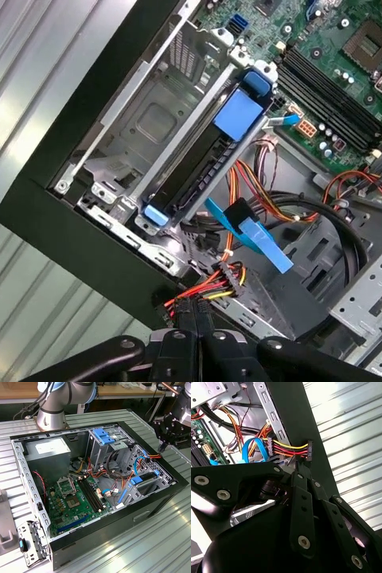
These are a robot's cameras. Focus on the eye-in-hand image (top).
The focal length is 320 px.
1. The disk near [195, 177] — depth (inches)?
The camera is 8.3 inches from the disk near [195, 177].
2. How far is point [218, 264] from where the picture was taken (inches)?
8.0 inches from the camera.
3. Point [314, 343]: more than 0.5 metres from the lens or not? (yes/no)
No
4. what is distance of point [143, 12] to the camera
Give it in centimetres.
17.4 centimetres or so.
